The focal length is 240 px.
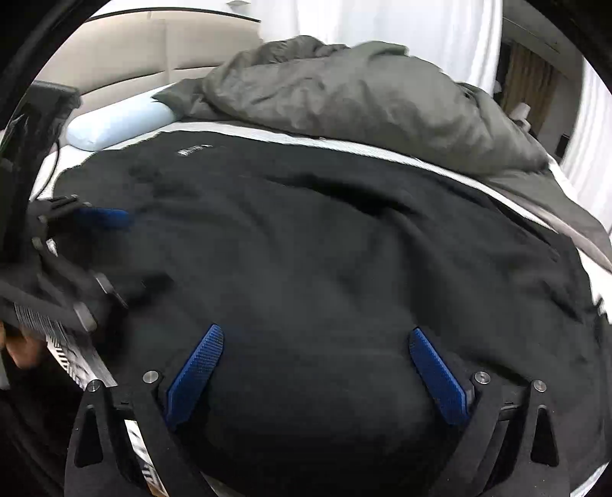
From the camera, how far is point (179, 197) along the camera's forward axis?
8.14 inches

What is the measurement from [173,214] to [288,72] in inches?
22.77

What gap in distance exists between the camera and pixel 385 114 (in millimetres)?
432

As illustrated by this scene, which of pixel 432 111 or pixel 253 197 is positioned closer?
pixel 253 197

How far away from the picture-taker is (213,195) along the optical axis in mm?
207

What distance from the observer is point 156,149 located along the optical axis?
0.331 meters

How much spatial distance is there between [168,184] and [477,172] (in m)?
0.645

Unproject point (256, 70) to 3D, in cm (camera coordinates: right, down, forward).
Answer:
(-16.4, -57.6, 52.6)

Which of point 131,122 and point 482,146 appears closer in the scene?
point 482,146

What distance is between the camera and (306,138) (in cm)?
50.4

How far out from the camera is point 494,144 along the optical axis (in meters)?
0.394

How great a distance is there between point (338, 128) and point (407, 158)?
0.177 meters

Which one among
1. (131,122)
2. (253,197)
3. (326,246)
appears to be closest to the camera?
(326,246)

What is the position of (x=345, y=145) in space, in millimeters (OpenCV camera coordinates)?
(82, -257, 482)

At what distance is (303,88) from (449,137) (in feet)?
1.230

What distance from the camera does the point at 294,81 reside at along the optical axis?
0.487m

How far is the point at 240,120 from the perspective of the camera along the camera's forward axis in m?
0.564

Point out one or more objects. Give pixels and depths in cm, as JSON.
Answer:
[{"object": "grey duvet", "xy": [363, 96], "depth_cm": 42.6}]
